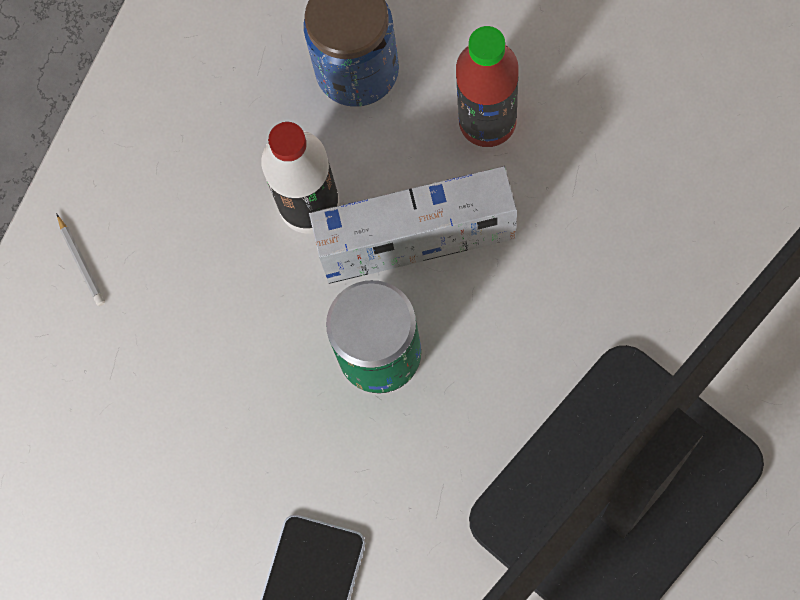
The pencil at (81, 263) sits 1.41 m from the camera.
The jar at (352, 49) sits 1.34 m from the camera.
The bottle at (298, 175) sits 1.29 m from the camera.
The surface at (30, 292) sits 1.42 m from the camera.
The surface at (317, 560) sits 1.33 m from the camera.
